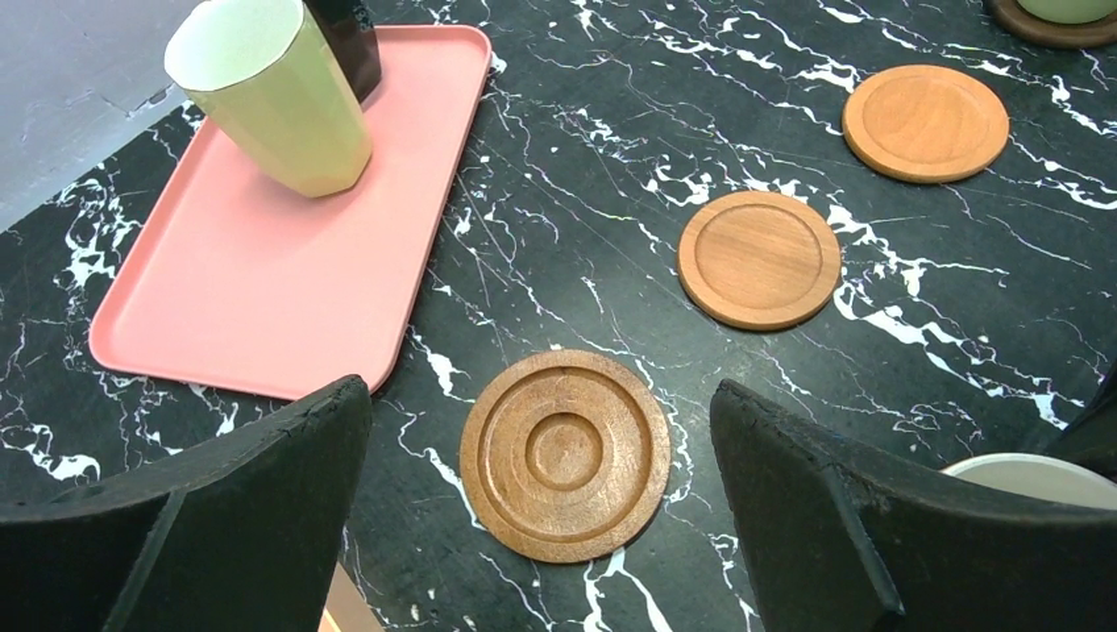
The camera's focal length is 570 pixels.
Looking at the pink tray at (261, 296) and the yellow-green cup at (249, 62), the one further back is the pink tray.
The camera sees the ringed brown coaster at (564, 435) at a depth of 30 cm.
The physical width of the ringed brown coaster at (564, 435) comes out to 11 cm.
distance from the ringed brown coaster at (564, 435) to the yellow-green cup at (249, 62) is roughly 26 cm
